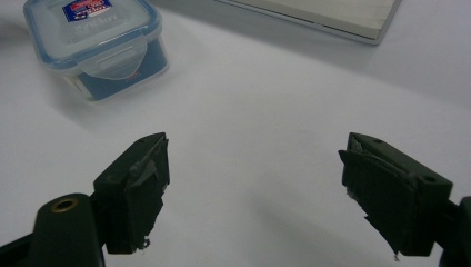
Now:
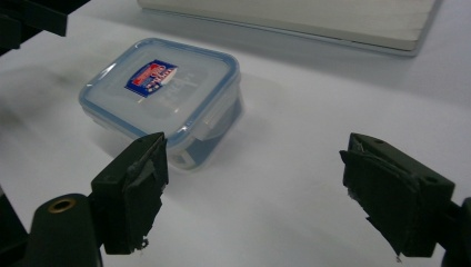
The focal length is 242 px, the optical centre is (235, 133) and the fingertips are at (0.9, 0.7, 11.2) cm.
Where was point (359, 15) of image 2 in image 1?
[330, 1]
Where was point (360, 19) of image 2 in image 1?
[331, 5]
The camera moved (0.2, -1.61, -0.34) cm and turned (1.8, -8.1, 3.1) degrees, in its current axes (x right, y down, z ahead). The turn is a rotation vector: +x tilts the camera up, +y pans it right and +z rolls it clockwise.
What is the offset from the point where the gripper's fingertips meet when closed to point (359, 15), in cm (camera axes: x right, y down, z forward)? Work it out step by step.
Same point in image 1: (330, 1)
Lens distortion: small
With the camera's turn undone = (330, 1) rotated by (-1.8, 8.1, -3.1) degrees = (362, -4)
Parallax in y = -4 - 15 = -19 px
Pixels from centre = -4 - 133 = -137 px
Depth = (focal length * move down - pixels from centre * move ahead) / parallax = (242 * (-1.61) - (-137) * (-0.34)) / (-19) = (-389.62 - 46.58) / (-19) = -436.2 / (-19) = 23.0 cm
Right of the camera = (x - centre x) * depth / focal length = (359 - 235) * 23.0 / 242 = 11.8 cm
Down from the camera = (y - centre y) * depth / focal length = (15 - 133) * 23.0 / 242 = -11.2 cm
From the fingertips = (right, down, depth) - fingertips = (11.8, -11.2, 23.0) - (0.9, 0.7, 11.2) = (10.9, -11.9, 11.8) cm
Between the fingers? no
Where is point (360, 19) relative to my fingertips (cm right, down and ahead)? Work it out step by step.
Same point in image 1: (331, 5)
Lens distortion: small
With the camera's turn undone = (331, 5) rotated by (-1.8, 8.1, -3.1) degrees = (364, 0)
Parallax in y = 0 - 19 = -19 px
Pixels from centre = 0 - 133 = -133 px
Depth = (focal length * move down - pixels from centre * move ahead) / parallax = (242 * (-1.61) - (-133) * (-0.34)) / (-19) = (-389.62 - 45.22) / (-19) = -434.84 / (-19) = 22.9 cm
Right of the camera ~ 12.0 cm
Down from the camera ~ -10.9 cm
From the fingertips = (right, down, depth) - fingertips = (12.0, -10.9, 22.9) - (0.9, 0.7, 11.2) = (11.1, -11.6, 11.7) cm
Between the fingers? no
